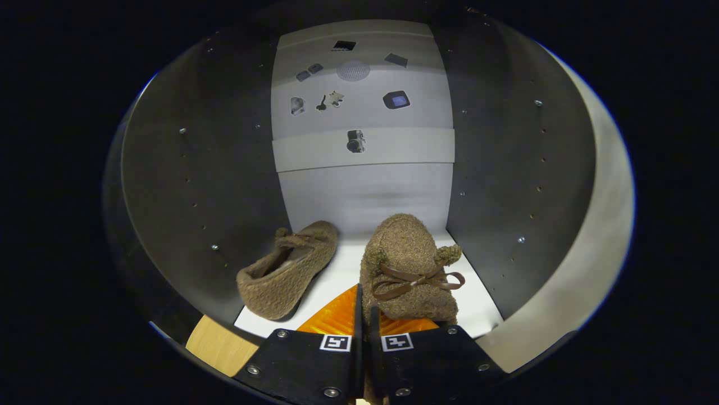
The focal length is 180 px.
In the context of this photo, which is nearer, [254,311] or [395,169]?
[254,311]

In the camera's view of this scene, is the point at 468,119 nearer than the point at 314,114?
Yes

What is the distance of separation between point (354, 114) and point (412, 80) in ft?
0.461

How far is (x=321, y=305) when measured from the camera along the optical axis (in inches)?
8.06

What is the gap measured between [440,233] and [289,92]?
0.456 metres

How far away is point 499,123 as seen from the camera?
147 mm

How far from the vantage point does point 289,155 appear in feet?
1.059

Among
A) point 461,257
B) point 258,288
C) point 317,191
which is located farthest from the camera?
point 317,191

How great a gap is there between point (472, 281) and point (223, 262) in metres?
0.347

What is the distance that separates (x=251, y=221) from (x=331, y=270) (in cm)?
15.7

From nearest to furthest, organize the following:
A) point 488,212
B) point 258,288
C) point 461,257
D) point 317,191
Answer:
point 258,288
point 488,212
point 461,257
point 317,191

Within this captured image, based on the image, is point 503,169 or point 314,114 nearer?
point 503,169

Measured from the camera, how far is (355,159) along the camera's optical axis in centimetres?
32.5

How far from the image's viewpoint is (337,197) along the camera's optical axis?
359 millimetres

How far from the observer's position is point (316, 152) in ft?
1.053

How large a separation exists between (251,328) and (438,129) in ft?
1.518

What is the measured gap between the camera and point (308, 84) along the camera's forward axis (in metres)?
0.262

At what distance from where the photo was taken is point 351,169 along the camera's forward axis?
0.333 metres

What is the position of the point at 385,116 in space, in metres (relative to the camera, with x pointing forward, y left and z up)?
(0.290, -0.038, 0.191)

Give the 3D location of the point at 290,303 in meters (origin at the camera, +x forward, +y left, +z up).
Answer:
(0.172, 0.085, -0.122)

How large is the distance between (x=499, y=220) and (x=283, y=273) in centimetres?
26.3

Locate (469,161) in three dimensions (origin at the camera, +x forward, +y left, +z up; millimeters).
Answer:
(250, -166, 89)

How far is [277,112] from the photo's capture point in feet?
0.934
